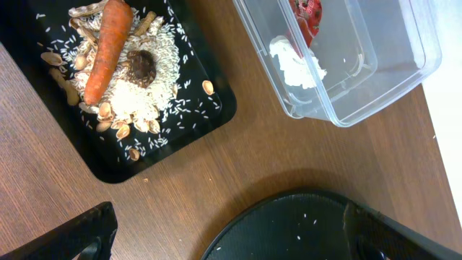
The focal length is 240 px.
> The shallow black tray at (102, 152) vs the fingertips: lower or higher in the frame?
Higher.
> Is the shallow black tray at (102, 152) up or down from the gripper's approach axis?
Down.
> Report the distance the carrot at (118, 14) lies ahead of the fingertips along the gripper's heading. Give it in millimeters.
217 mm.
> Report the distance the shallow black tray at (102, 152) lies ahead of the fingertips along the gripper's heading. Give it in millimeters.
179 mm.
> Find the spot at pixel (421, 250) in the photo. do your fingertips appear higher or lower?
Higher.
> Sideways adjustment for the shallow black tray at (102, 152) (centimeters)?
Left: 16.2 cm.
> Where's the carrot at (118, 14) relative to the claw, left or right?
Left.
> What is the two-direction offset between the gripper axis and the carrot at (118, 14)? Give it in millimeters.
Left: 126 mm / up: 74 mm.
